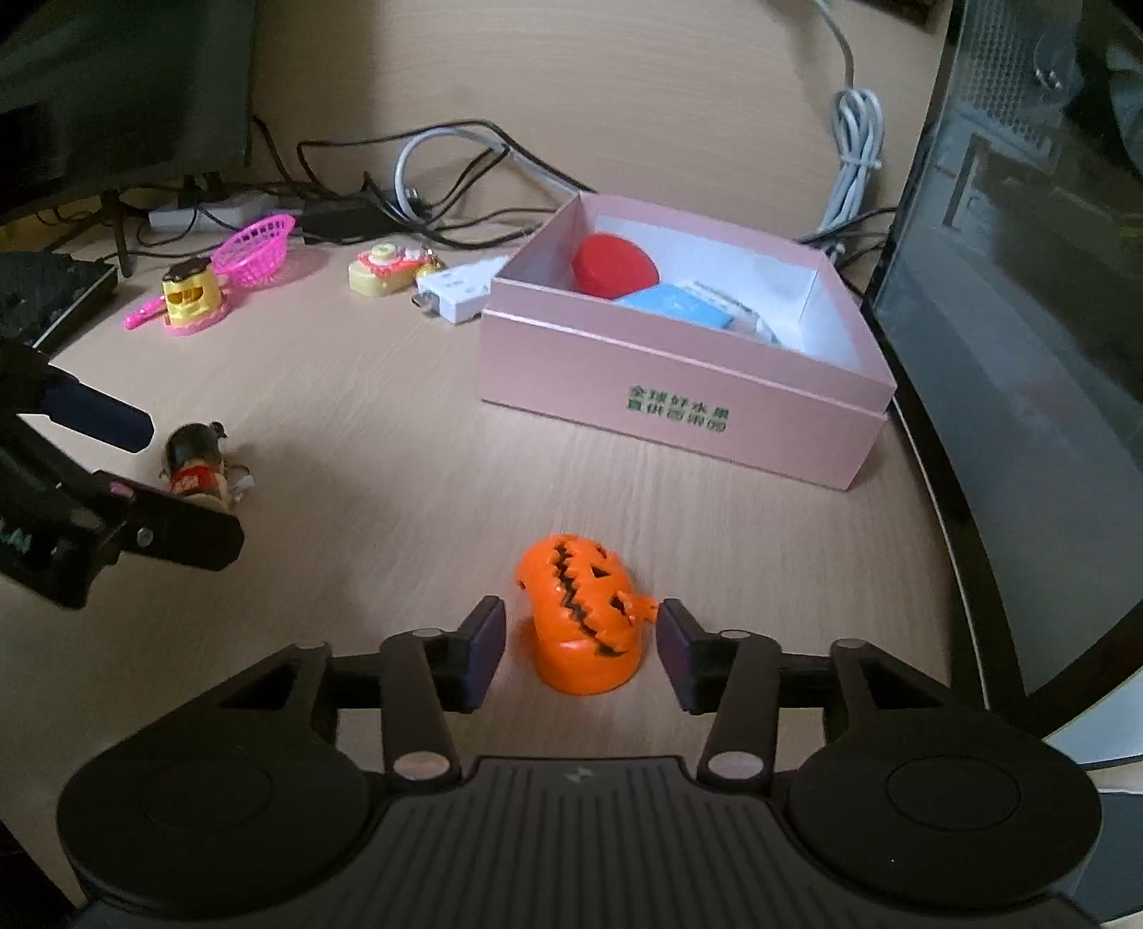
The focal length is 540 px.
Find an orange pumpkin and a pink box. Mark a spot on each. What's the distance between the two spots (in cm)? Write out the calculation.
Orange pumpkin: at (583, 622), depth ≈ 16.1 cm
Pink box: at (686, 401), depth ≈ 24.3 cm
Gap in the image plane ≈ 9.5 cm
Depth gap = 24.3 - 16.1 = 8.2 cm
Distance = √(gap in the image plane² + depth gap²) = √(9.5² + 8.2²) = 12.5 cm
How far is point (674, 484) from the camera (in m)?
0.246
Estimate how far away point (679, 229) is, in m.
0.366
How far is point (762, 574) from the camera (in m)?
0.214
